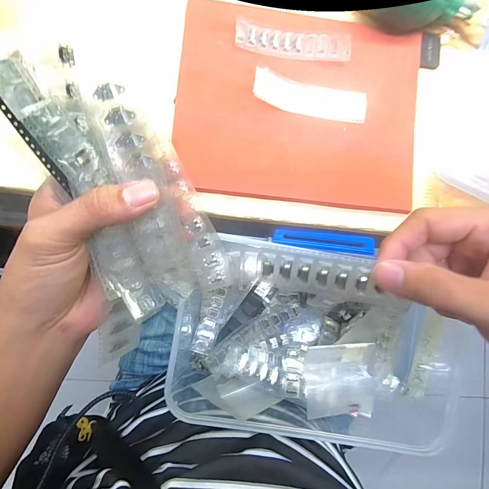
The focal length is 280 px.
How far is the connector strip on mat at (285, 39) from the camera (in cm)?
27.6
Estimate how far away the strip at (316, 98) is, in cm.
27.0
